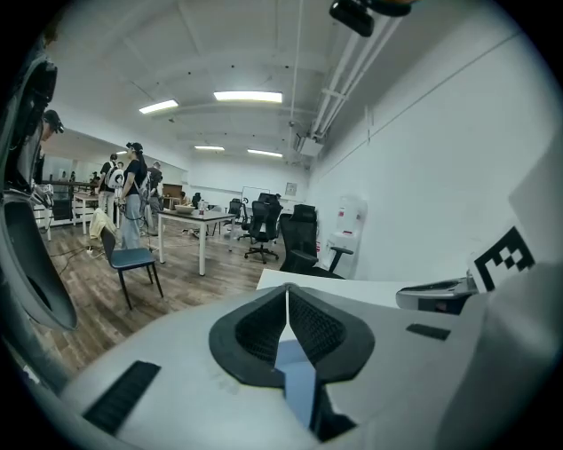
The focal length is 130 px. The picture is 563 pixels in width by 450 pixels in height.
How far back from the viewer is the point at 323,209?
2.957 meters

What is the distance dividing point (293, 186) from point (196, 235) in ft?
12.073

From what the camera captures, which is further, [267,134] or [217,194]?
[217,194]

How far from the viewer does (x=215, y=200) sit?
5.121 metres

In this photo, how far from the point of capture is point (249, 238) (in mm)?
3788

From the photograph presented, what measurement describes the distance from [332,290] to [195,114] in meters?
4.938

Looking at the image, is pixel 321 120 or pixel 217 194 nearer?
pixel 321 120

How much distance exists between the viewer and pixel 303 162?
4.859 meters

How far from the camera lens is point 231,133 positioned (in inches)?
152.97

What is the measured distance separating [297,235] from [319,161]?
143.72 inches

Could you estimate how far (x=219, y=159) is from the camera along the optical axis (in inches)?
192.45

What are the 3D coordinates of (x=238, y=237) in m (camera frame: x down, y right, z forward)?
(0.342, -1.176, 3.567)

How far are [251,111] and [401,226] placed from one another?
3883 mm

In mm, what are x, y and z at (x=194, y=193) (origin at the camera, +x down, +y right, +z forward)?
(-1313, -3695, 5090)

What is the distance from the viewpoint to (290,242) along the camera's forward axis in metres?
1.274

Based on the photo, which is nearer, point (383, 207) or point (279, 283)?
point (279, 283)

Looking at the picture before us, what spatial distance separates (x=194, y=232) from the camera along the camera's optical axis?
3073mm
